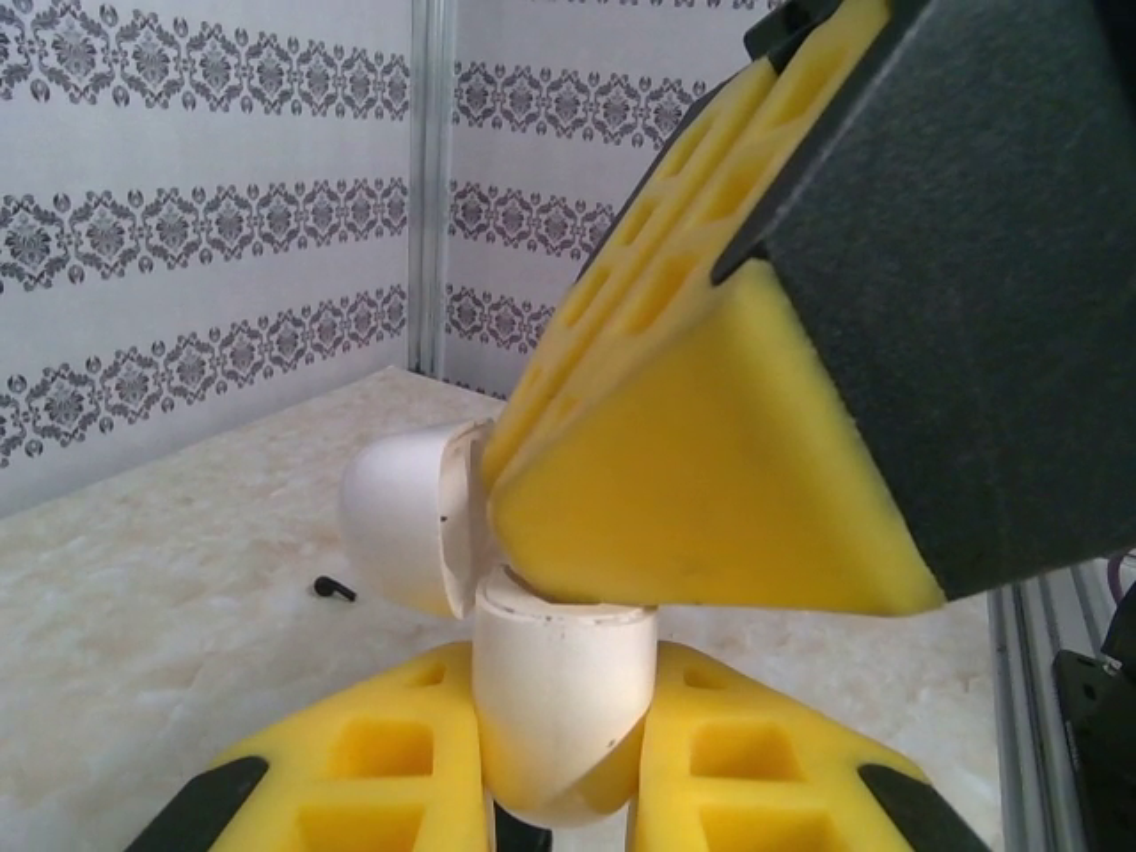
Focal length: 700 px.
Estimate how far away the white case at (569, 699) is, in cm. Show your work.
Physical span ≈ 1.8 cm
Endpoints: (474, 695), (649, 704)
Apparent span = sqrt((649 - 474)^2 + (704 - 695)^2) = 175 px
Distance = focal length * physical span / apparent span = 700 * 1.8 / 175 = 7.2 cm
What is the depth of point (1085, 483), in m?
0.056
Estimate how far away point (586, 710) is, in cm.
6.8
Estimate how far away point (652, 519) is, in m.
0.064
